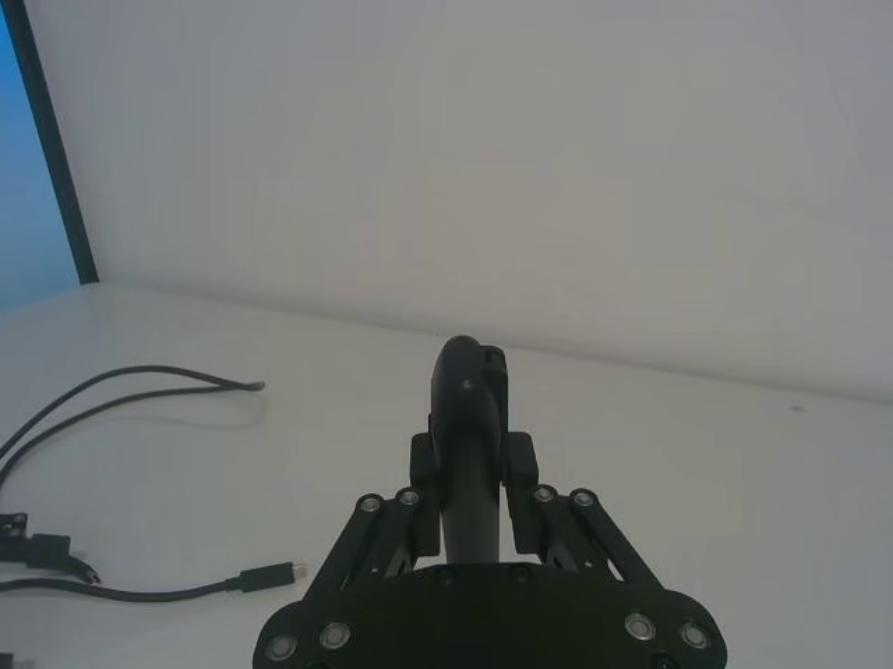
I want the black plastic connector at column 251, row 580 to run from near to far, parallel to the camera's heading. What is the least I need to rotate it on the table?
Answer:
74 deg
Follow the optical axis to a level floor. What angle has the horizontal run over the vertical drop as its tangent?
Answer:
65 deg
